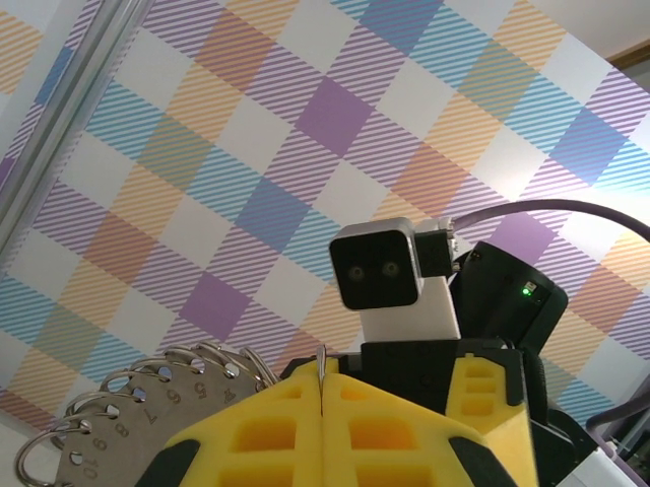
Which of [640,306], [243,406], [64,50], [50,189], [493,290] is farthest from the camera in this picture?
[640,306]

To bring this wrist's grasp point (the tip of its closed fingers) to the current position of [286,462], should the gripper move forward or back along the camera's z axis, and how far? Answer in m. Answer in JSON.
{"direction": "back", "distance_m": 0.034}

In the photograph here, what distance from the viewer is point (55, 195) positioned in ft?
2.011

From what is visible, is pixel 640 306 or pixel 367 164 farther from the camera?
pixel 640 306

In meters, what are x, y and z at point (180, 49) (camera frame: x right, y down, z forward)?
(-0.205, -0.289, 0.583)

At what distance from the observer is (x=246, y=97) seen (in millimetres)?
595

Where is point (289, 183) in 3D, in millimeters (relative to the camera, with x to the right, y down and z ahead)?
(-45, -95, 615)

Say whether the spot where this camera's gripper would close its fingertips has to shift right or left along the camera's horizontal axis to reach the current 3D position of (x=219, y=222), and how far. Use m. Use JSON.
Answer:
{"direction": "left", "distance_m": 0.156}

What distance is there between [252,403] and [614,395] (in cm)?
82.3

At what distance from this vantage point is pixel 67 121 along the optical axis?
0.576 m

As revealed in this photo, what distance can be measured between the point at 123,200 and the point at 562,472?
624 millimetres

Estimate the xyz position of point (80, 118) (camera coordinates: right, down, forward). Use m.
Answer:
(-0.355, -0.189, 0.589)

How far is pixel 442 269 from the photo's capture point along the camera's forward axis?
7.83 inches

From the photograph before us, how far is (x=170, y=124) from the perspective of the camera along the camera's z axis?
60.0cm

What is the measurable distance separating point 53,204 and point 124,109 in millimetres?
187

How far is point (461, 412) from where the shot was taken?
0.137m

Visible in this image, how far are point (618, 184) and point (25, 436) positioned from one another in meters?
0.983

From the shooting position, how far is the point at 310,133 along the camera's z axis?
60.4cm

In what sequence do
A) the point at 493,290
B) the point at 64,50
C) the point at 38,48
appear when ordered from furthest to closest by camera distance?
the point at 64,50 → the point at 38,48 → the point at 493,290

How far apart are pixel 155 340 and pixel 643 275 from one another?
80.2cm

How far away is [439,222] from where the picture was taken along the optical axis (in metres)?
0.217

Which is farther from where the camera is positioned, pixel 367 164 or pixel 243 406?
pixel 367 164

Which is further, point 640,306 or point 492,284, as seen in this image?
point 640,306

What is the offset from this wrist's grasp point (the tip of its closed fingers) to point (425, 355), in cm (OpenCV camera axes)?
(5.1, 1.9, 10.3)

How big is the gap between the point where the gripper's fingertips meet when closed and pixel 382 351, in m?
0.117

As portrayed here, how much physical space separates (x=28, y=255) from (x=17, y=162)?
0.148 meters

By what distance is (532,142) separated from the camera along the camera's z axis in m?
0.607
